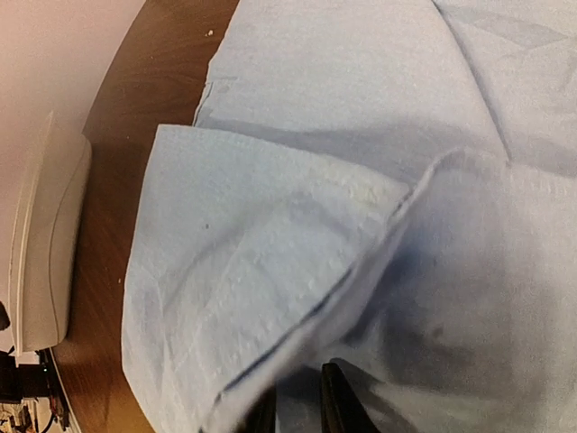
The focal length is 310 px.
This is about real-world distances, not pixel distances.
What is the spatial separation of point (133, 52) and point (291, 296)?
1.477 feet

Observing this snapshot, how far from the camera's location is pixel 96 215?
306mm

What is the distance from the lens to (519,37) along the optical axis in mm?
79

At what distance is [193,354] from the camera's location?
117 mm

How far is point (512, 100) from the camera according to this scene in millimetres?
80

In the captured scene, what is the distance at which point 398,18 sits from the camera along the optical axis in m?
0.11

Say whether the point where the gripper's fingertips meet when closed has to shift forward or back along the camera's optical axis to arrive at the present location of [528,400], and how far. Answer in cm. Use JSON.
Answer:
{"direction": "back", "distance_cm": 3.4}

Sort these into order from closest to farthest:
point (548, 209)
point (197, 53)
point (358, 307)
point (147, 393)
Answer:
point (548, 209) < point (358, 307) < point (147, 393) < point (197, 53)

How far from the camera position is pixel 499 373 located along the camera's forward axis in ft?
0.21

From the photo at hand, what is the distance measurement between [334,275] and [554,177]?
74mm

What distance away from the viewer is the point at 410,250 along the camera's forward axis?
8.7 cm

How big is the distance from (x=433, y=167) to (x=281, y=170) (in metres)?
0.06

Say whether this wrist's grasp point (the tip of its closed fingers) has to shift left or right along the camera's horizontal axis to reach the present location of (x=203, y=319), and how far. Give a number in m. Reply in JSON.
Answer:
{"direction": "left", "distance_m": 0.038}

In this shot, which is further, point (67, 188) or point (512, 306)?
point (67, 188)

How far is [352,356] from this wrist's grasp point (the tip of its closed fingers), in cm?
1.9

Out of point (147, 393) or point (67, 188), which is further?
point (67, 188)

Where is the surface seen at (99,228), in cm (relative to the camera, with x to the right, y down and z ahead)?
(-21.5, 1.5, 29.3)

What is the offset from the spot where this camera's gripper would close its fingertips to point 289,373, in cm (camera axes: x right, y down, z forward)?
(-0.3, -0.1, 0.3)

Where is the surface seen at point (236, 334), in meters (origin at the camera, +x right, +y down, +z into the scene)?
(-0.021, 0.044, 0.105)

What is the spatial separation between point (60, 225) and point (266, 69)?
337mm

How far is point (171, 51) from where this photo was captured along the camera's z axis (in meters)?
0.28

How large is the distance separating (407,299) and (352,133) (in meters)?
0.06

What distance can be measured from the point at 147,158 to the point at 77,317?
0.784 feet

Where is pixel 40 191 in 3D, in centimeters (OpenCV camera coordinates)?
(-30.4, -2.8, 28.0)

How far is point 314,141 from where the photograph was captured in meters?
0.12

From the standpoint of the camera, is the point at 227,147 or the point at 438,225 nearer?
the point at 438,225

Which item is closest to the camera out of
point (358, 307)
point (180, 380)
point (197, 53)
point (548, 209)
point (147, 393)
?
point (548, 209)
